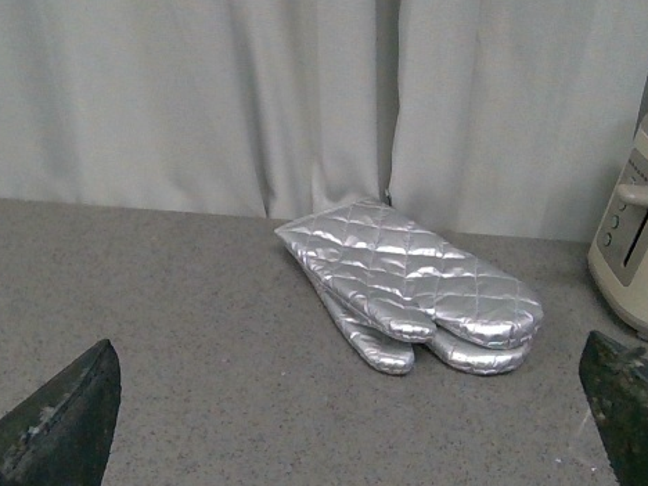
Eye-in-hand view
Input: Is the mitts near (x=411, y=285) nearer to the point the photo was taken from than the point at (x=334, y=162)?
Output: Yes.
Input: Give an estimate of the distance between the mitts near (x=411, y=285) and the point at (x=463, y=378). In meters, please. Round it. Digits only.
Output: 0.10
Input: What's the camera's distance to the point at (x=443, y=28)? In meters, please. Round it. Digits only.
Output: 0.56
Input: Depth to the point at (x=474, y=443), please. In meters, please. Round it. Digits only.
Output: 0.43
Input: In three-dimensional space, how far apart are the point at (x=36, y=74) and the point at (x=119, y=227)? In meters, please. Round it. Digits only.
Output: 0.20
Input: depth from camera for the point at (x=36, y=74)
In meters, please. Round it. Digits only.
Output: 0.62
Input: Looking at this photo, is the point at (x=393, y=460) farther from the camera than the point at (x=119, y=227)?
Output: No.
